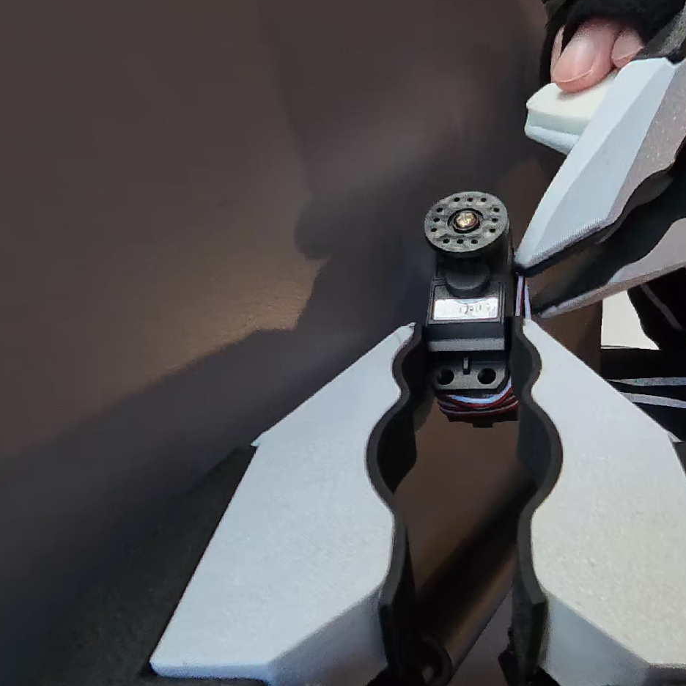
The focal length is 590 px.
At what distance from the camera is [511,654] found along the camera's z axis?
0.20m

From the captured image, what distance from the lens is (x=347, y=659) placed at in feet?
0.23

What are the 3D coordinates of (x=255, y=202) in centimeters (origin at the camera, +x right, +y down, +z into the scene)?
(-1.5, -2.6, 12.2)

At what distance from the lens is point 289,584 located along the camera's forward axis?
74mm

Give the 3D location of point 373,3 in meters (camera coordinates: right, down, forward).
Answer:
(0.011, -0.088, 0.162)

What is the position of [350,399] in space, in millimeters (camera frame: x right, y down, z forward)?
(3, 10, 107)

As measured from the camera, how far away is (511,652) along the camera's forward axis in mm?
199

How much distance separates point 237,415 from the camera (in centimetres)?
11.3

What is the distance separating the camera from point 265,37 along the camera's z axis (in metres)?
0.13

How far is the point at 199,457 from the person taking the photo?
4.18 inches

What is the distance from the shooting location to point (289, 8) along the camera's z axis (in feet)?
0.44

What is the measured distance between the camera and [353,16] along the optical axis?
6.08 inches
